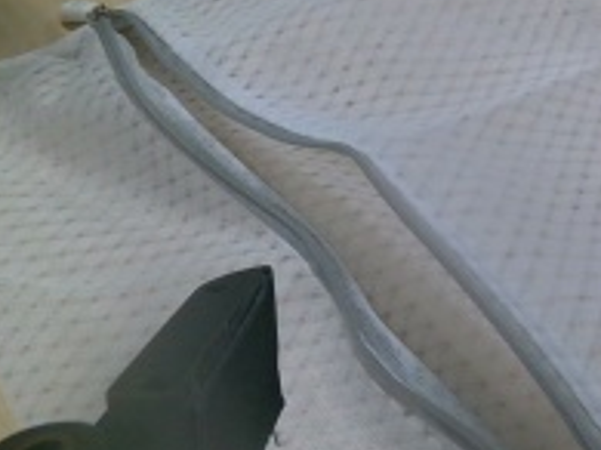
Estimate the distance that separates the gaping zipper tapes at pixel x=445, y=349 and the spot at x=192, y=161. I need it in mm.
101
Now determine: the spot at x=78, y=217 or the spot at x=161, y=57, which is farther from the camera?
spot at x=161, y=57
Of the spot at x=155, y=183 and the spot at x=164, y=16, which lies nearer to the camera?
spot at x=155, y=183
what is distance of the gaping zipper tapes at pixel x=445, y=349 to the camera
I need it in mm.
164
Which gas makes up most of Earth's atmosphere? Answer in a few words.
Nitrogen
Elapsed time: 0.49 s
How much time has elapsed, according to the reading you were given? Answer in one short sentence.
The elapsed time is 0.49 s.
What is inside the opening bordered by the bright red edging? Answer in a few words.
The edging is grey, not red.
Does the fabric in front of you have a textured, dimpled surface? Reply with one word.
Yes
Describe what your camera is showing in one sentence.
A pale, dimpled fabric with a long open zipper edged in grey, and a dark gripper finger reaching in at the lower left.
